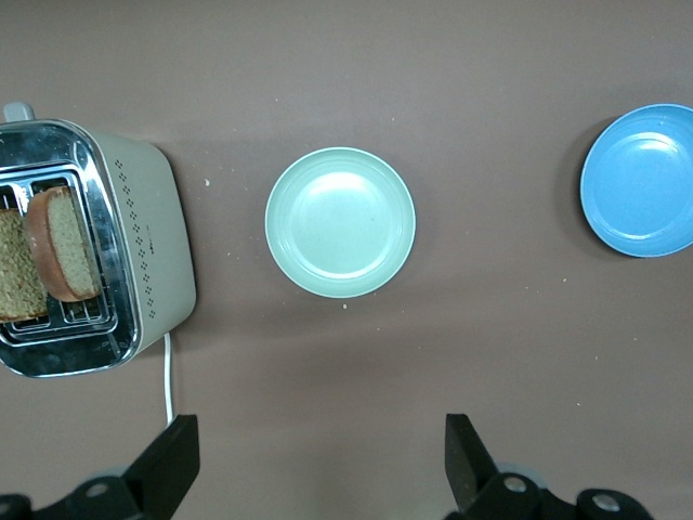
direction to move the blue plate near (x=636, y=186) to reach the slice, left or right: left
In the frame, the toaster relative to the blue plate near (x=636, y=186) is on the left.
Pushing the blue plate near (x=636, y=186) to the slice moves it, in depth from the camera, closer
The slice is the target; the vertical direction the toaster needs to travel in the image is down.
